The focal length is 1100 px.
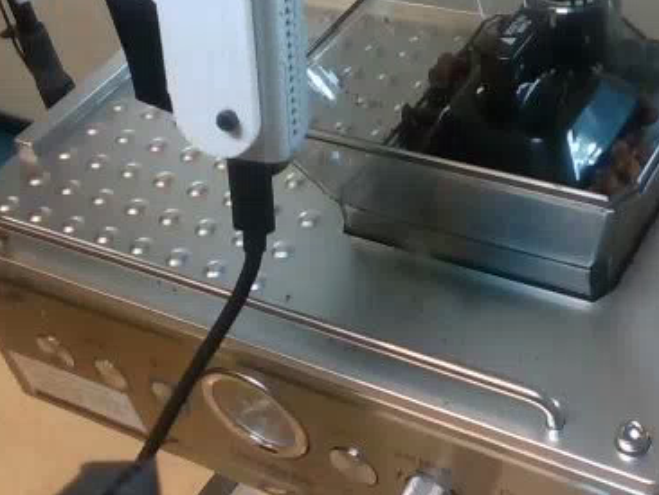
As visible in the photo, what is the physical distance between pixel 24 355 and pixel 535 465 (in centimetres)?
25.1

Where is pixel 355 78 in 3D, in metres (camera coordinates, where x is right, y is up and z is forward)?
(0.010, 0.065, 0.423)

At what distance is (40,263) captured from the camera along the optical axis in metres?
0.43

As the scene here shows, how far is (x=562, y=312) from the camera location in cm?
35.4

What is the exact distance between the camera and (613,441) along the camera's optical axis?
1.026 ft

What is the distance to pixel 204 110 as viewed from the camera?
0.926ft

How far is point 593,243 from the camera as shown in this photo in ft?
1.09

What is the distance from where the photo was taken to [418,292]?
0.37 metres

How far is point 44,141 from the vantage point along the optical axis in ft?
1.58

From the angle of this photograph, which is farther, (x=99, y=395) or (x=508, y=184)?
(x=99, y=395)

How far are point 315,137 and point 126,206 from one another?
0.382 feet

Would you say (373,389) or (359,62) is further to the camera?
(359,62)

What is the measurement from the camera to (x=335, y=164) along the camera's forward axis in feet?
1.19

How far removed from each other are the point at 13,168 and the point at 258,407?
16.3 centimetres

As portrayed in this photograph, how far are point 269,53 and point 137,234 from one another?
0.557 feet

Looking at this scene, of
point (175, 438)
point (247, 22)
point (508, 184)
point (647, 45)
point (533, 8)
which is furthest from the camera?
point (175, 438)

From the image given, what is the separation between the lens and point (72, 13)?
1.96 metres

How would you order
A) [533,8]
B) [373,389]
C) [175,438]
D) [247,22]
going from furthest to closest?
1. [175,438]
2. [533,8]
3. [373,389]
4. [247,22]

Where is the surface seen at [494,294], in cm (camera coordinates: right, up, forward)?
(5.5, -1.6, 36.6)

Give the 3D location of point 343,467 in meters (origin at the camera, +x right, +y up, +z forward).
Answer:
(0.005, -0.079, 0.393)

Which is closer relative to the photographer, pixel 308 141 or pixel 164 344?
pixel 308 141

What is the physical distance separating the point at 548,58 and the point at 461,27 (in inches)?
3.66

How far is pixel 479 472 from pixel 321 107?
147 mm
